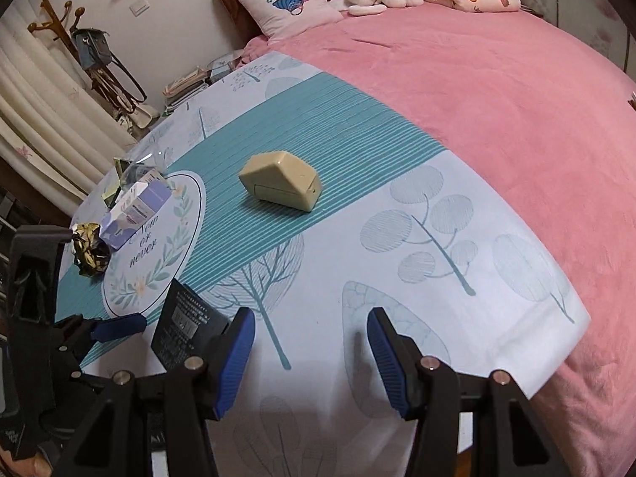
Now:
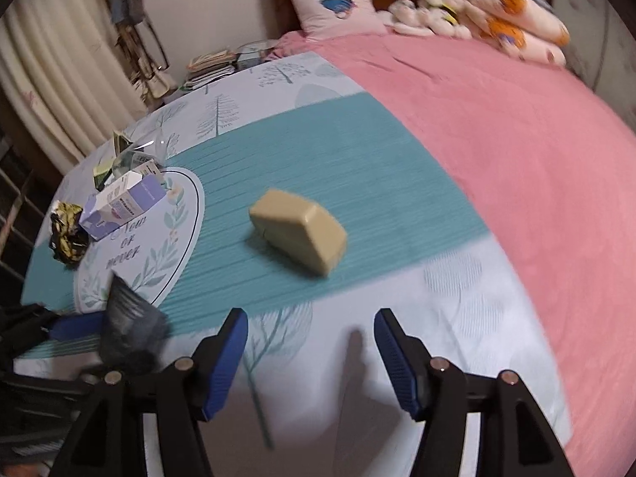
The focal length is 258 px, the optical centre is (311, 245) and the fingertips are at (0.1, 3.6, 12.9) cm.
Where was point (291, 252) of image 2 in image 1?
[278, 201]
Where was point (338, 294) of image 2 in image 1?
[321, 221]
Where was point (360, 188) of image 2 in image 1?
[328, 143]
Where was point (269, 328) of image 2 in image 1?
[271, 263]
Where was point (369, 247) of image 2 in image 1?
[341, 182]
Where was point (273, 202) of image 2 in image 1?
[255, 162]
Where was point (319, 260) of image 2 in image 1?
[299, 196]
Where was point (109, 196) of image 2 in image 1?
[122, 206]
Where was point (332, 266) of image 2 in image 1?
[312, 201]
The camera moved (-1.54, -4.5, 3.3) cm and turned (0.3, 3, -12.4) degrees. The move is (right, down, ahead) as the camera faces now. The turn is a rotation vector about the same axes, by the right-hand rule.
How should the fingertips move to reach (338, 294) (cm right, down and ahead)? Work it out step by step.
Match in image 1: (321, 221)
Lens distortion: small
Without the rotation = (321, 221) rotated by (-0.3, -3, 12.4) degrees = (312, 224)
Shift in y = 224 − 294 = -70 px
Pixels from centre = 224 − 245 = -21 px
Depth = (focal length × move down − pixels from centre × move ahead) ÷ shift = (258 × (-4.5) − (-21) × 3.3) ÷ (-70) = (-1161 − (-69.3)) ÷ (-70) = -1091.7 ÷ (-70) = 15.6 cm
Right of the camera = (x − centre x) × depth ÷ focal length = (338 − 311) × 15.6 ÷ 258 = 1.6 cm
Down from the camera = (y − centre y) × depth ÷ focal length = (294 − 245) × 15.6 ÷ 258 = 3.0 cm
Offset = (right, down, depth) − fingertips = (1.6, 3.0, 15.6) − (0.1, 3.6, 12.9) = (1.5, -0.6, 2.7) cm
Is that point where the fingertips would close? no
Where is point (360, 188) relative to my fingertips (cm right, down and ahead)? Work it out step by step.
Match in image 1: (328, 143)
Lens distortion: too large to triangulate
Depth ≈ 19.7 cm
Right of the camera ≈ 3.9 cm
Down from the camera ≈ -4.5 cm
Offset = (right, down, depth) − fingertips = (3.9, -4.5, 19.7) − (0.1, 3.6, 12.9) = (3.8, -8.1, 6.8) cm
Is that point where the fingertips would close? no
